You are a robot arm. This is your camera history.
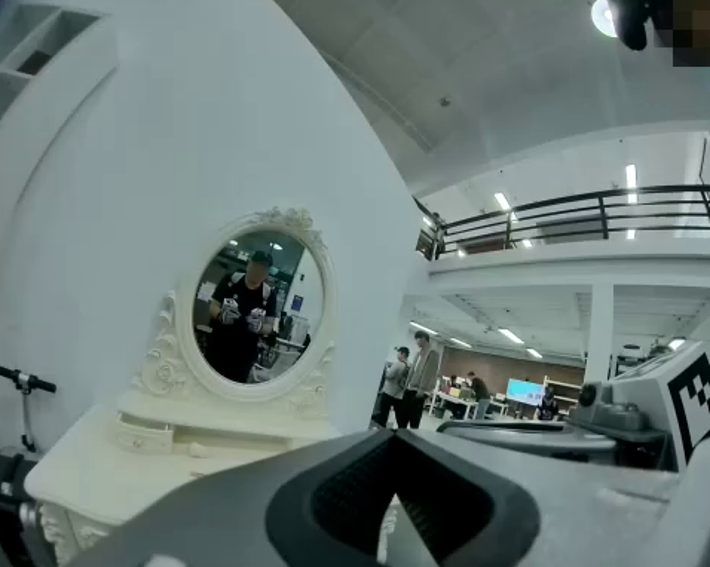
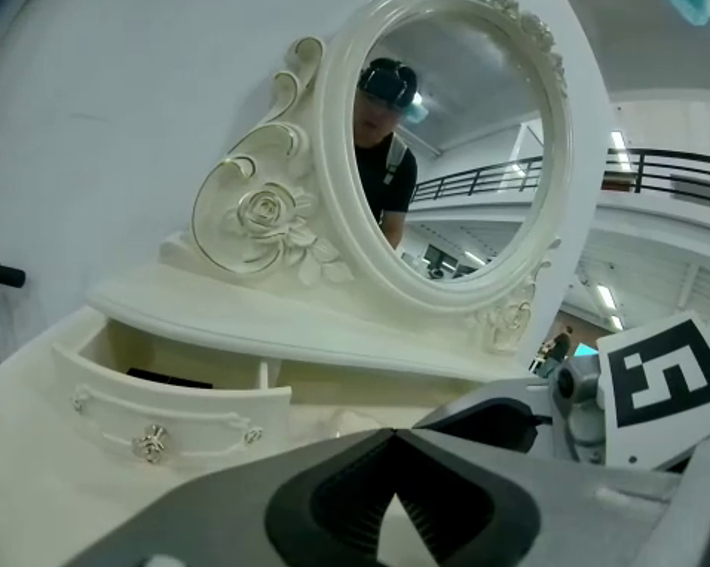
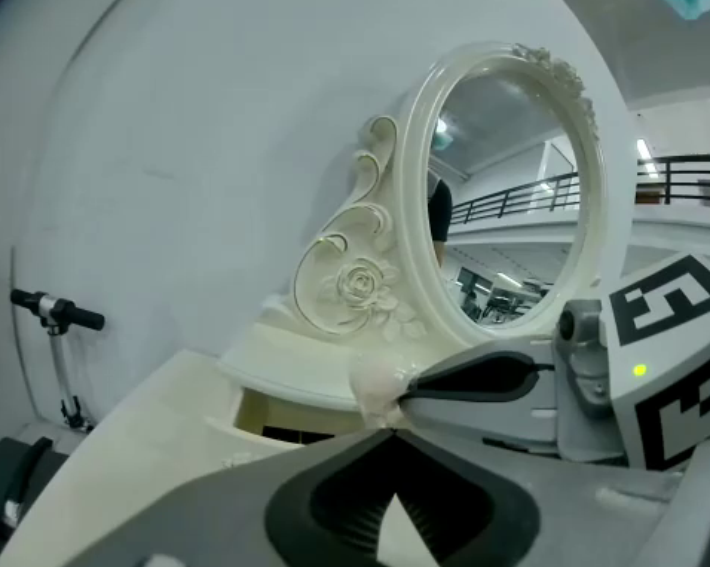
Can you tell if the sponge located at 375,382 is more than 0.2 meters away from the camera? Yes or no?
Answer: No
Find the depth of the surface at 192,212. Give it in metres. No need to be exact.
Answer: 0.3 meters from the camera.
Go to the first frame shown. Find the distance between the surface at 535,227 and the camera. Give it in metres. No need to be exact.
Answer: Approximately 2.5 meters.
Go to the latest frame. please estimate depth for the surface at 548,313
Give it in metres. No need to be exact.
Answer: That's 0.4 meters.
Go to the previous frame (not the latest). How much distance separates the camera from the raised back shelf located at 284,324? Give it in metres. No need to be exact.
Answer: Around 0.2 meters.
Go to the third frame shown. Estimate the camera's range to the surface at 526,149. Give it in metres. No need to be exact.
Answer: 3.6 meters from the camera.
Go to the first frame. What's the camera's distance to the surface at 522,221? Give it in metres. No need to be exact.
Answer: About 2.7 meters from the camera.
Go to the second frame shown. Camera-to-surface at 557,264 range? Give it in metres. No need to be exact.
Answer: Around 0.5 meters.
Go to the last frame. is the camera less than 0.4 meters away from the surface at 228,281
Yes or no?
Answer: Yes
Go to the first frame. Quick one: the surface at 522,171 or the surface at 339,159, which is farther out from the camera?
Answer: The surface at 522,171 is the farther one.
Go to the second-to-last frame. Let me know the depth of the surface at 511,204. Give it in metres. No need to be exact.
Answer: 3.0 meters, roughly.
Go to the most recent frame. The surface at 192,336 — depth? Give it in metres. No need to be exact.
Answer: Roughly 0.3 meters.
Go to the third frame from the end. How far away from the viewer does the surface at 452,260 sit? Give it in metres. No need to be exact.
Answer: Depth: 3.1 meters.
